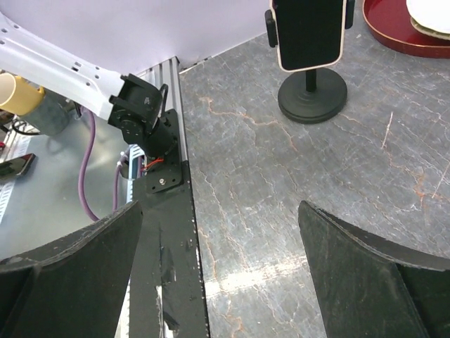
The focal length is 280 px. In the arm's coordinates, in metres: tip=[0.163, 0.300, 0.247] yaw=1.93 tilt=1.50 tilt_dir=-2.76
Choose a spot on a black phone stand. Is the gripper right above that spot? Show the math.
Black phone stand: at (311, 95)
Going straight down, the gripper lands at: (288, 295)
Offset right in the image ≈ 0.087 m
Offset up in the image ≈ 0.296 m
Image right, in the arm's axes = (cos(yaw), sin(yaw)) = (cos(1.93), sin(1.93)) = (-0.352, 0.936)
Image up, in the arm's axes = (-sin(yaw), cos(yaw)) = (-0.936, -0.352)
Move = offset right * image right + offset up * image up = 0.087 * (-0.352, 0.936) + 0.296 * (-0.936, -0.352) = (-0.308, -0.023) m
New position = tip + move = (0.163, 0.300) + (-0.308, -0.023) = (-0.145, 0.277) m
Distance to move = sqrt((-0.308)^2 + (-0.023)^2) = 0.309 m
Lined up (within 0.02 m)? 0.309 >= 0.02, so no
